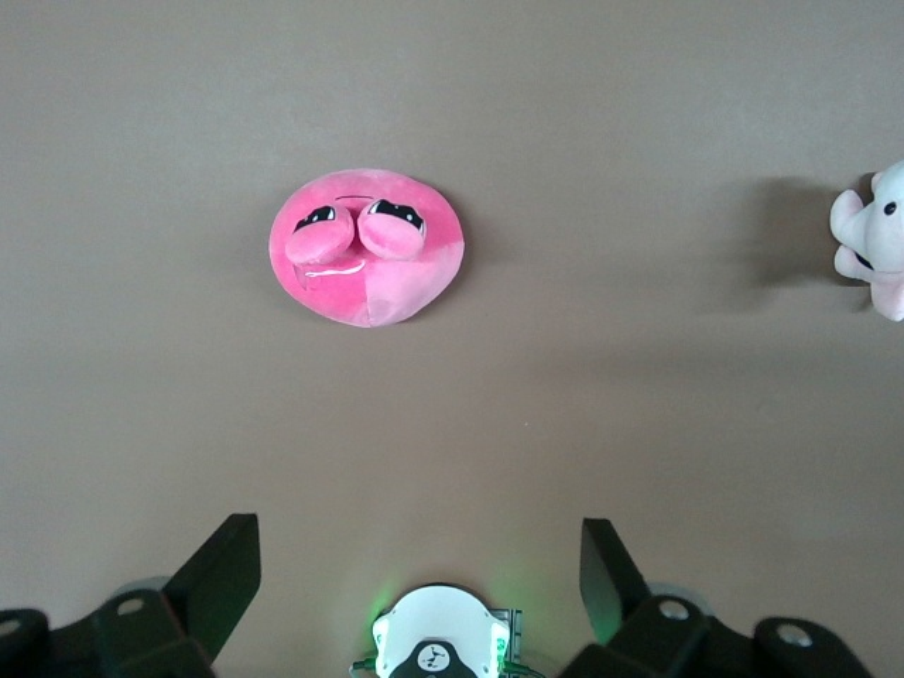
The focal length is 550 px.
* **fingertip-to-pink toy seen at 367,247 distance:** 32.6 centimeters
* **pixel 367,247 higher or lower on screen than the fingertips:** higher
